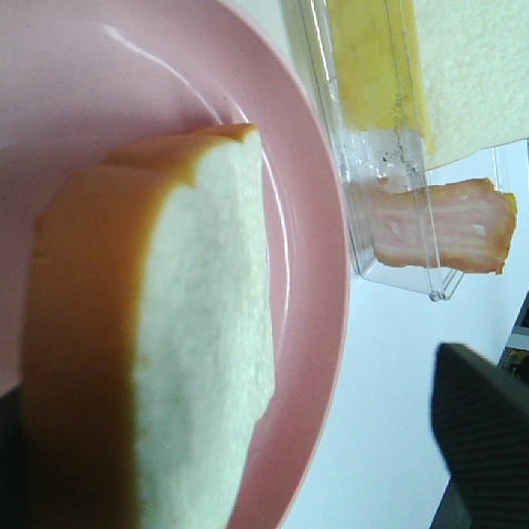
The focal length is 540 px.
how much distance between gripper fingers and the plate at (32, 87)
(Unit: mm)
101

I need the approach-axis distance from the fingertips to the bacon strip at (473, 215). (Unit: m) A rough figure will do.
0.14

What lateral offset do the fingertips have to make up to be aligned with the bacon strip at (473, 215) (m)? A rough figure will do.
right: 0.10

